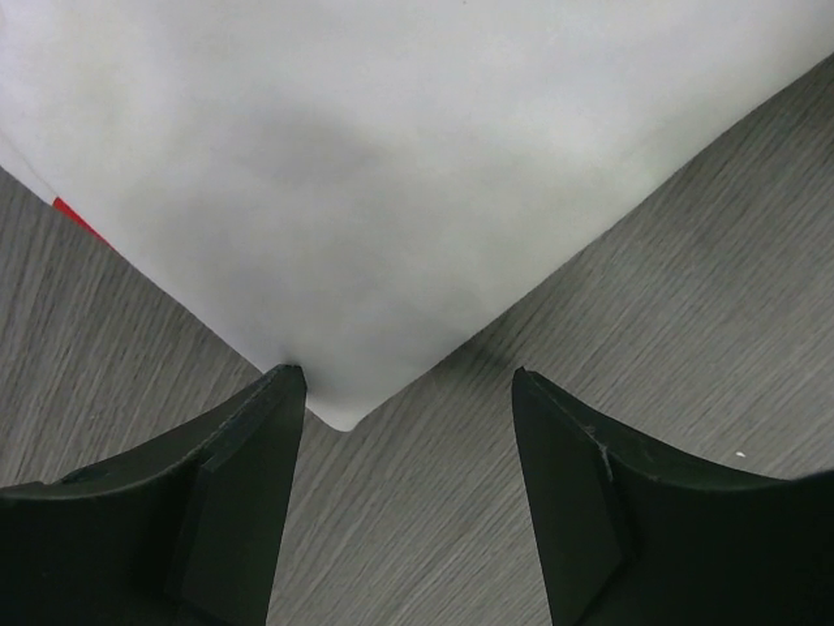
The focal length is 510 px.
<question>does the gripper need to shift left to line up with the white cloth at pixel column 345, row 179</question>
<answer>yes</answer>
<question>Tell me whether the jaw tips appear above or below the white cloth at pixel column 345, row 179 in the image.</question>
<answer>below</answer>
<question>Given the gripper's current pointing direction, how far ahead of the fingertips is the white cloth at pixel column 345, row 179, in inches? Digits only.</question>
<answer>1.3</answer>
